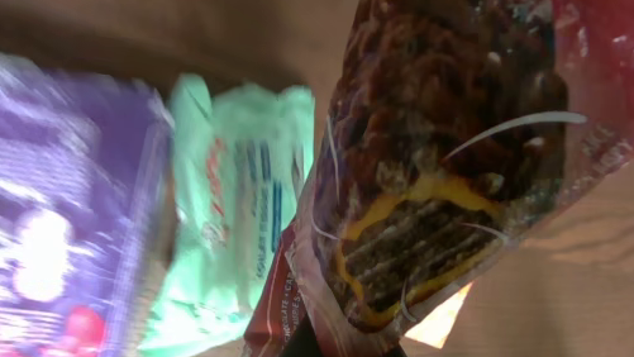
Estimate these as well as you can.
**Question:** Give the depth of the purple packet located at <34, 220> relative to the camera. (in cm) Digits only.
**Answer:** 12.9

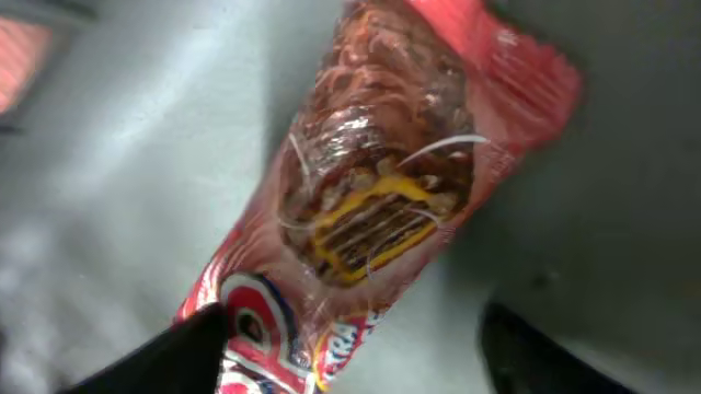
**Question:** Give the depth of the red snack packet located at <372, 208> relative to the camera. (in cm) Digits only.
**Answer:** 7.0

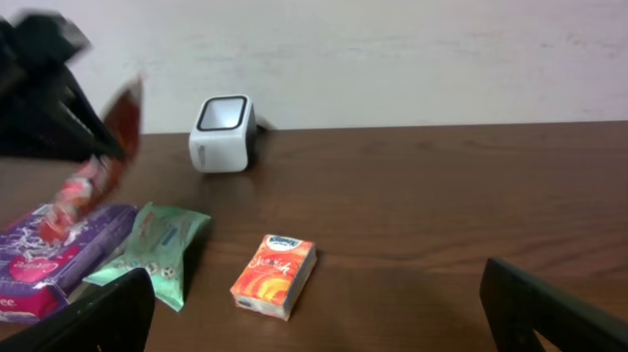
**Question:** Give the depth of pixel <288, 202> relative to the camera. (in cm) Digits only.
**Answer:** 41.8

